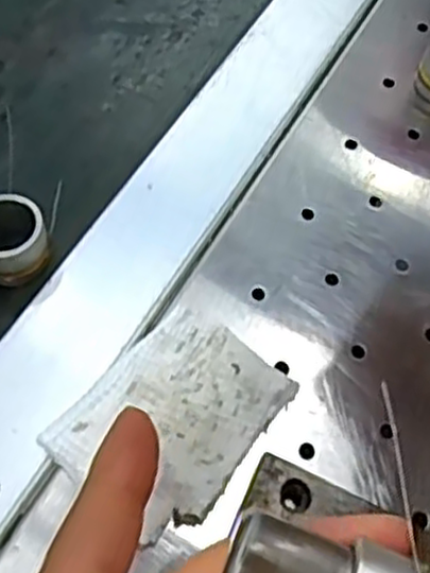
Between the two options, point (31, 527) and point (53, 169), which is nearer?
point (31, 527)

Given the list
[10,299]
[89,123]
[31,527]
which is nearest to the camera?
[31,527]

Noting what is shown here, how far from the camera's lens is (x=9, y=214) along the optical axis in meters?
0.26

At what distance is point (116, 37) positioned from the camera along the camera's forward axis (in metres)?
0.33

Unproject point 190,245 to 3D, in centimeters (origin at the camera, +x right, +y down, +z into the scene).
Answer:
(-0.9, -1.5, 28.1)

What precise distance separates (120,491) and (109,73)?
0.638ft

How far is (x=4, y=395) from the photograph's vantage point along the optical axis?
254 mm

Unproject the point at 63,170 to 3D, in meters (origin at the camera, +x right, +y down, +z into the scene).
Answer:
(-0.059, -0.045, 0.298)

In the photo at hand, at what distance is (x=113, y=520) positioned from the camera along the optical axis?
17.9 centimetres

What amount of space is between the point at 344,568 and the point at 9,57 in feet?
0.81

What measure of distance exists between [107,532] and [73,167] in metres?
0.16

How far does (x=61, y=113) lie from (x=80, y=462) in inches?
5.56

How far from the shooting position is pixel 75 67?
320 mm

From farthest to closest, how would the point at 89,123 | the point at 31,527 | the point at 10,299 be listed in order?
the point at 89,123, the point at 10,299, the point at 31,527

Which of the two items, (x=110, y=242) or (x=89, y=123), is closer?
(x=110, y=242)

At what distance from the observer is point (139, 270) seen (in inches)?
10.85

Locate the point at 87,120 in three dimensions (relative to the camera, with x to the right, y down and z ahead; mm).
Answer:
(-52, -67, 311)

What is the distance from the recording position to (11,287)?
0.28 metres

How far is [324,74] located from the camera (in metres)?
0.32

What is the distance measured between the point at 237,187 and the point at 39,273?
3.11 inches

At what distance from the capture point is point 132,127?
31.2 centimetres

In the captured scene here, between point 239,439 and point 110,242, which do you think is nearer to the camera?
point 239,439
